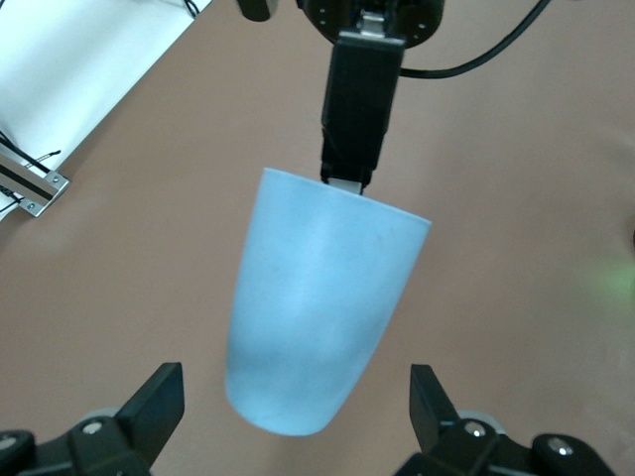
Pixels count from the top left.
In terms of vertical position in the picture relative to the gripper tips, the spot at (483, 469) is further down.
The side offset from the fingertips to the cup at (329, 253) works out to 1.4 centimetres to the right.
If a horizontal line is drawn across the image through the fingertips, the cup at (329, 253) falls above it.
